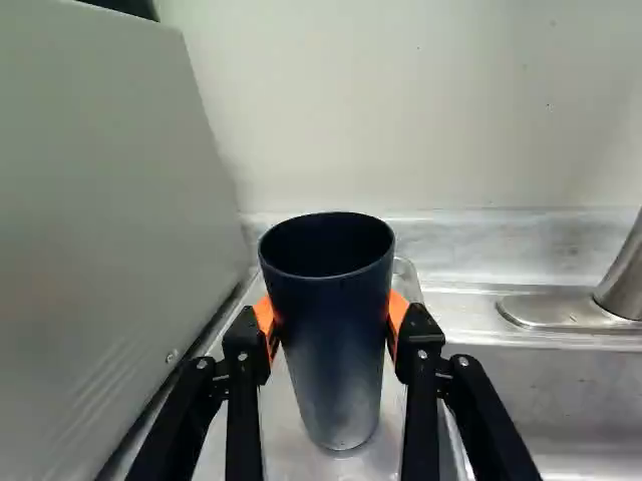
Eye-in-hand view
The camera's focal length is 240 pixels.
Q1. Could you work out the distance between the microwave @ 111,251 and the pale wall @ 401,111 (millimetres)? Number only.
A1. 331

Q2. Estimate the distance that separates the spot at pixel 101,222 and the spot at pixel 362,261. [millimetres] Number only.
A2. 188

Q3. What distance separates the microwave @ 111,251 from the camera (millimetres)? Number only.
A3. 177

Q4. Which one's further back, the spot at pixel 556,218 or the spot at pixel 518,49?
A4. spot at pixel 556,218

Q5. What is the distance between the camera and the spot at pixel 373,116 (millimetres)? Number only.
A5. 308

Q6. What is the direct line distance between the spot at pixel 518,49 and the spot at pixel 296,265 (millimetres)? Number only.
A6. 333

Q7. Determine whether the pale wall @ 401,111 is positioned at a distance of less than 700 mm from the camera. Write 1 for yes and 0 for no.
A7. 1

